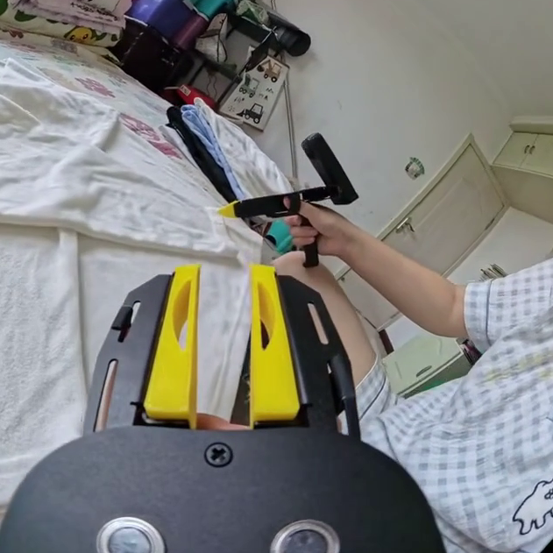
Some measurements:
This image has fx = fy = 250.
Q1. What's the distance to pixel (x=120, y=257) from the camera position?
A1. 240 mm

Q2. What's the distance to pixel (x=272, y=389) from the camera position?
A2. 71 mm

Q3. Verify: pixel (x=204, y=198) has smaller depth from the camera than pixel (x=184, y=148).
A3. yes

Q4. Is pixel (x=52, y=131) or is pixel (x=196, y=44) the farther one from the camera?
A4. pixel (x=196, y=44)

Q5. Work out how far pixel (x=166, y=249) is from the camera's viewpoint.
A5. 312 mm

